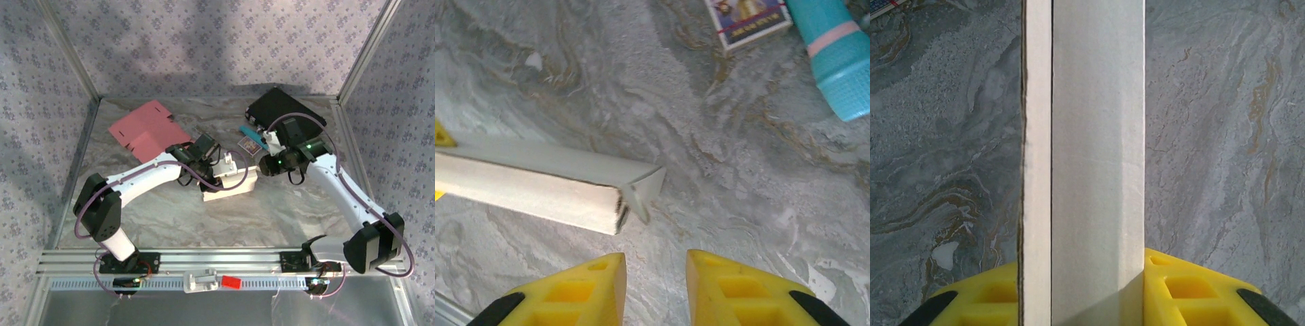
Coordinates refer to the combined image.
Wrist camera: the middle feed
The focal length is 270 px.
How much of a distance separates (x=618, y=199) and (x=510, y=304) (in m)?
0.07

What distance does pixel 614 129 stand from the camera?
273 millimetres

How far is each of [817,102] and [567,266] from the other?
0.30 metres

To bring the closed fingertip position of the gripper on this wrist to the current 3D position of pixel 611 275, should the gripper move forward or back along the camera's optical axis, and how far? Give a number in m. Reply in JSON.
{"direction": "back", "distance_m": 0.021}

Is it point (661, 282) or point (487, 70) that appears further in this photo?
point (487, 70)

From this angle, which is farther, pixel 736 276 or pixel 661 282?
pixel 661 282

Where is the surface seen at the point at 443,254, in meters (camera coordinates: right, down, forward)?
(-0.246, 0.107, 0.308)

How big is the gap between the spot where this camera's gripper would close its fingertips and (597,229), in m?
0.05

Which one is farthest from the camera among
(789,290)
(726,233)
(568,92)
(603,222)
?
(568,92)

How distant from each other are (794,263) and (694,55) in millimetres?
219

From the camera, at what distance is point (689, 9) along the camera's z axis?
0.26 metres

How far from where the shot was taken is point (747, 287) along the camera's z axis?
0.07 m

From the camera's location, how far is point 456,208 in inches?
11.99

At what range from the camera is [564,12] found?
11.10 inches

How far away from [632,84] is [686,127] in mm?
71

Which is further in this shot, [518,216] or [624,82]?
[518,216]

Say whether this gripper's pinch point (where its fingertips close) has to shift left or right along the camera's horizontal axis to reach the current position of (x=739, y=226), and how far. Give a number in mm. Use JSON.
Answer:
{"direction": "right", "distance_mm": 81}

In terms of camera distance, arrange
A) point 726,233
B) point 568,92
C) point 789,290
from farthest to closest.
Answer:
1. point 568,92
2. point 726,233
3. point 789,290

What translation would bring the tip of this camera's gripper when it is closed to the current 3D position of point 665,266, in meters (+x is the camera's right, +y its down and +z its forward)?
(0.011, 0.068, 0.171)

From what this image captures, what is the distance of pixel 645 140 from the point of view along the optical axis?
26.7cm

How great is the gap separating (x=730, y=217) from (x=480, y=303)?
0.29m

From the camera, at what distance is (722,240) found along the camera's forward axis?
25.5cm

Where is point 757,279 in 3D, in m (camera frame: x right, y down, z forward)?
(0.028, 0.031, 0.070)

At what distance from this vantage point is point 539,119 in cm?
28.7

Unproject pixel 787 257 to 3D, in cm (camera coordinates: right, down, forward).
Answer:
(12.5, 8.8, 24.5)

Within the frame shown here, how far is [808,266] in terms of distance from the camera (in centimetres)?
24.2

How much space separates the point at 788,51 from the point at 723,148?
0.11 metres
